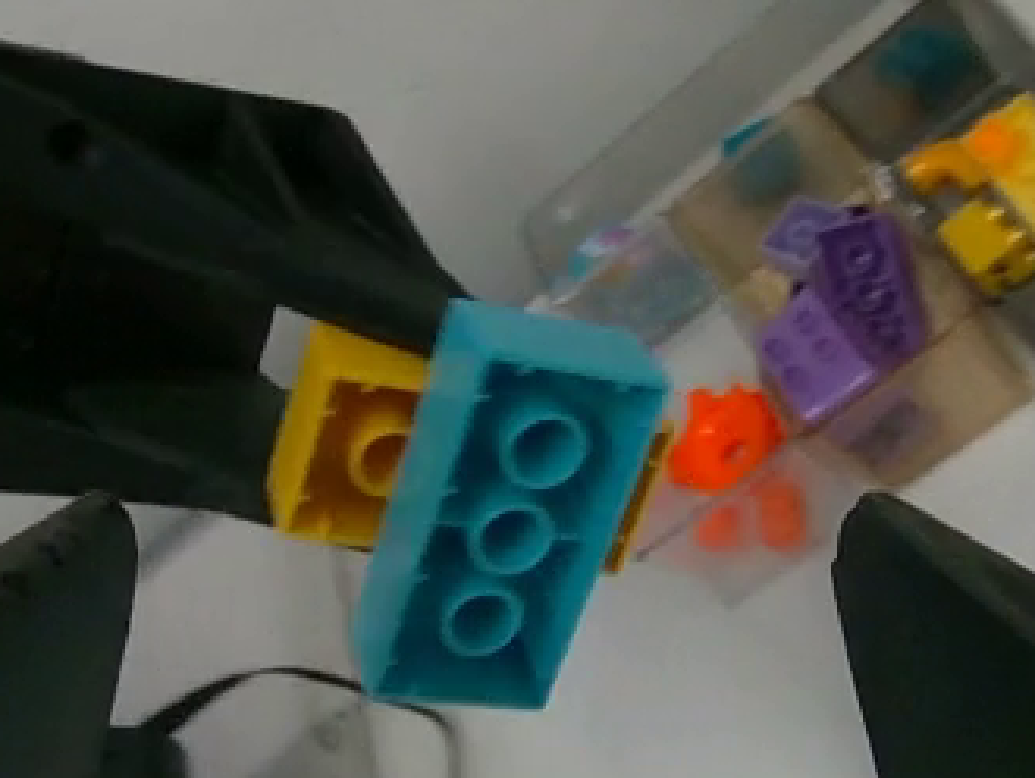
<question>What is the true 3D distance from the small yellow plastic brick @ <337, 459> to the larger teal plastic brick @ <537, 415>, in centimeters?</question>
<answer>approx. 4.3 cm</answer>
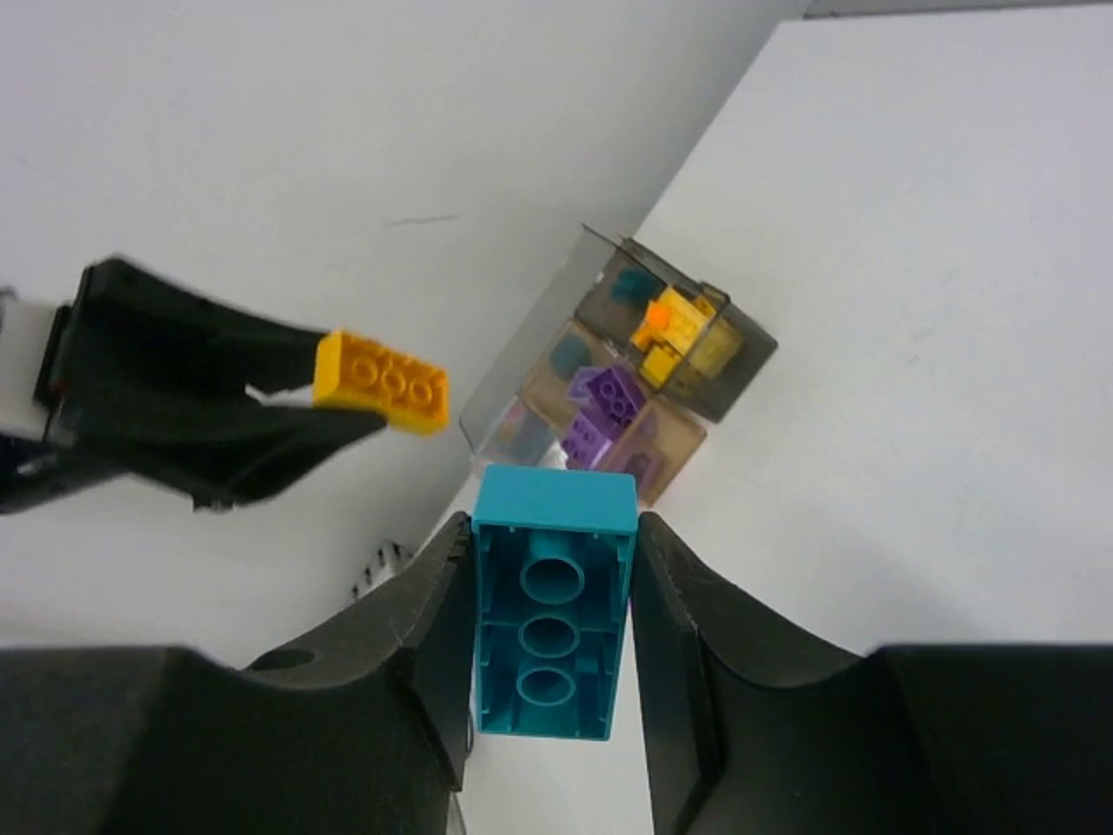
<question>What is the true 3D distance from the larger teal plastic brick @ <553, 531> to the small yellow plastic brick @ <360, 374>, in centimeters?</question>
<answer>approx. 20.6 cm</answer>
